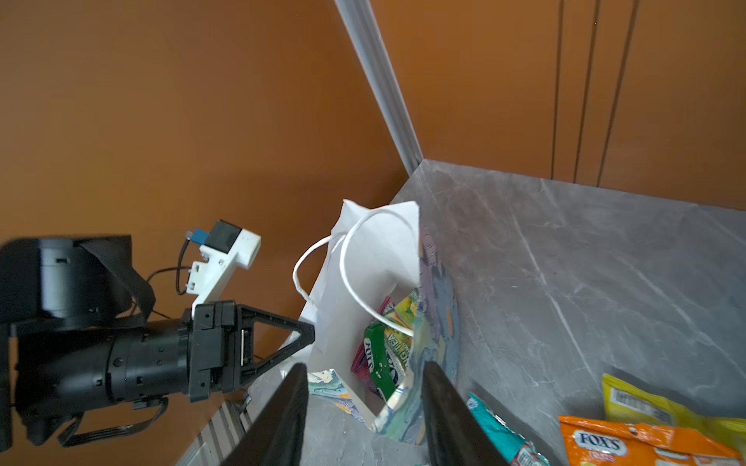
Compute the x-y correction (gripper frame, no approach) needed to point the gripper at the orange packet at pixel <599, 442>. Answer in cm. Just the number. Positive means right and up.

(25.4, -23.3)

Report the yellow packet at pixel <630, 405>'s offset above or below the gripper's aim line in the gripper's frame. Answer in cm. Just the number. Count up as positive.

-21.0

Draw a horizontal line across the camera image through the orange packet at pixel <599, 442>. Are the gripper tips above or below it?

Above

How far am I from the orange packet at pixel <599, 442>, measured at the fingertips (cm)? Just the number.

35.8

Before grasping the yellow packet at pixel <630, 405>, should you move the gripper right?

Yes

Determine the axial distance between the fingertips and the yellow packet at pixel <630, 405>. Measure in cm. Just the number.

11.9

